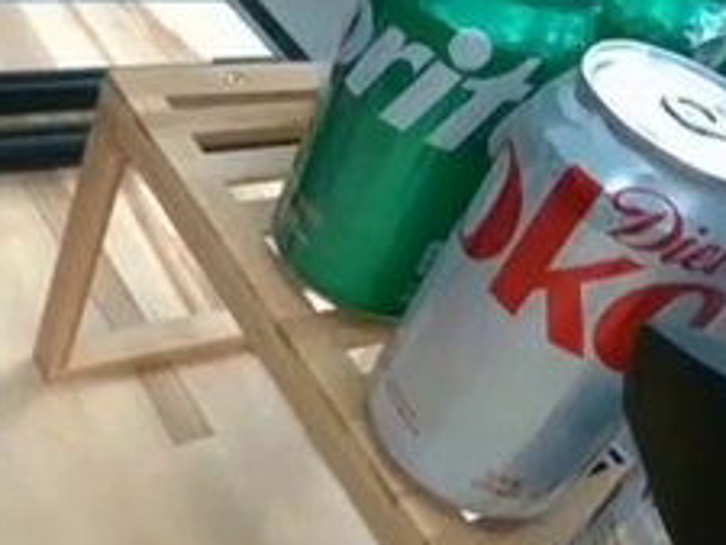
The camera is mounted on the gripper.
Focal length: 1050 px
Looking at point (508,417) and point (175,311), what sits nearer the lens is point (508,417).
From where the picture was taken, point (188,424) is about 19.6 inches away.
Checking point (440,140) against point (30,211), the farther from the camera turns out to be point (30,211).
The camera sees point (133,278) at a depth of 22.0 inches.
